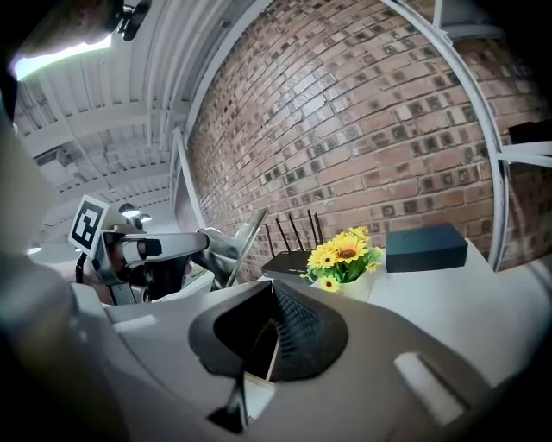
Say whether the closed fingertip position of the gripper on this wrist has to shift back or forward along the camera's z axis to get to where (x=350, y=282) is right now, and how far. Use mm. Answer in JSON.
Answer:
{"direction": "forward", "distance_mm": 141}

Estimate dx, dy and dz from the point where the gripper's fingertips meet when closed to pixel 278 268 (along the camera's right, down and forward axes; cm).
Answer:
(1.8, 14.9, 39.9)

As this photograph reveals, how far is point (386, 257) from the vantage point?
28.9cm

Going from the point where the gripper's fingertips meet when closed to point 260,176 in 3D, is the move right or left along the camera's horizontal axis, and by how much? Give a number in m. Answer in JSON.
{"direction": "left", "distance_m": 0.078}

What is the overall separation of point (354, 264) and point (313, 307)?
9.31 inches

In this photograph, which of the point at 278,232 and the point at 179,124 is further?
the point at 179,124

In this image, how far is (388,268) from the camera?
29.0cm

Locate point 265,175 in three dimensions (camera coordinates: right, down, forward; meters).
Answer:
(-0.058, -0.239, 0.719)

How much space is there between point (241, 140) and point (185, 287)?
98.7 centimetres

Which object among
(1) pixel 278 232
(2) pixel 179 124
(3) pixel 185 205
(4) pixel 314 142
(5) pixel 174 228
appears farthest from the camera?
(5) pixel 174 228

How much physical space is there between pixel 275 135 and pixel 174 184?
11.005ft

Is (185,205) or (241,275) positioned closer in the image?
(241,275)

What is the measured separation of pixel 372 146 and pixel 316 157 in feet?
0.72

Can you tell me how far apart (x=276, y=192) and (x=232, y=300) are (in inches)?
26.00

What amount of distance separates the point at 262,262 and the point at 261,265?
0.05 meters

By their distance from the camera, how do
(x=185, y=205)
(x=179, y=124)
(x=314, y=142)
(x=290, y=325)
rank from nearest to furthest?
(x=290, y=325), (x=314, y=142), (x=179, y=124), (x=185, y=205)

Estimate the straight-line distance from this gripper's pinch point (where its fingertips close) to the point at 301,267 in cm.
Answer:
38.0

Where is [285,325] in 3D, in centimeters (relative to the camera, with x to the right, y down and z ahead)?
(0.7, 8.0, 8.0)

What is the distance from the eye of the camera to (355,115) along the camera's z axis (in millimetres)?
341

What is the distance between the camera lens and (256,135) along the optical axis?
2.184 ft

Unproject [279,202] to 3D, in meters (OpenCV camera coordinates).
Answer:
(0.024, -0.084, 0.705)

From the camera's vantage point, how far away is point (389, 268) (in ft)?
0.95

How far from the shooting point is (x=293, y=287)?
0.09m

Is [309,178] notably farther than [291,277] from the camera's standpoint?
Yes

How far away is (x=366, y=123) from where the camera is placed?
0.33 meters

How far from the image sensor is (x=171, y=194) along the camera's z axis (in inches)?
122.33
